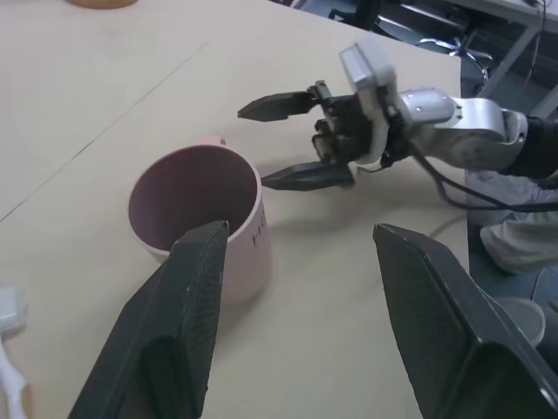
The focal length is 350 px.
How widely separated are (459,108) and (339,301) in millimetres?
213

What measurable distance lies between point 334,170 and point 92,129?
0.961 feet

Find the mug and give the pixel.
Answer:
(196, 205)

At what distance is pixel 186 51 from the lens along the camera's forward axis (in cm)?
53.5

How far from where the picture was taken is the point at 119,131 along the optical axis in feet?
1.341

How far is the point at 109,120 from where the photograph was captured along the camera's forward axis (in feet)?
1.368

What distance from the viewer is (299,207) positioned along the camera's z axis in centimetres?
35.5

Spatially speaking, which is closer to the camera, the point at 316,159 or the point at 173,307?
the point at 173,307

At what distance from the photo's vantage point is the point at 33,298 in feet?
0.905

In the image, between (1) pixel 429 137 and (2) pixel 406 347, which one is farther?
(1) pixel 429 137

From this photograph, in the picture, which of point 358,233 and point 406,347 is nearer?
point 406,347

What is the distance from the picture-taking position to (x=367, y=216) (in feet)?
1.185

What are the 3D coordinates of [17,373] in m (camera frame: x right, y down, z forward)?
(-0.185, 0.116, 0.241)

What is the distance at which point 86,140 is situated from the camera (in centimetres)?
39.3

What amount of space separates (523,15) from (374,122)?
1.106m

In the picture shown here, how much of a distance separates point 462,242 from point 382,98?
0.624 ft

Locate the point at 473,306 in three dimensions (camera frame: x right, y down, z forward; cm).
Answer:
(3.6, 1.8, 6.3)

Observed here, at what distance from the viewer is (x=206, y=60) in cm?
52.4
